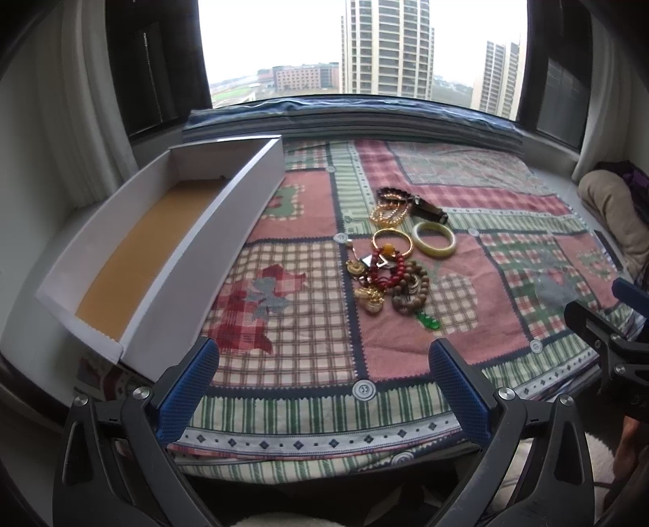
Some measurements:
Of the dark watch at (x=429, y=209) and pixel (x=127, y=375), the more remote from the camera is the dark watch at (x=429, y=209).
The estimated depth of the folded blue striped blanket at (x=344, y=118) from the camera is 64 centimeters.
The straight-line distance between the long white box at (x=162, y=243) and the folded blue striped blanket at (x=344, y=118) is 59 centimeters.
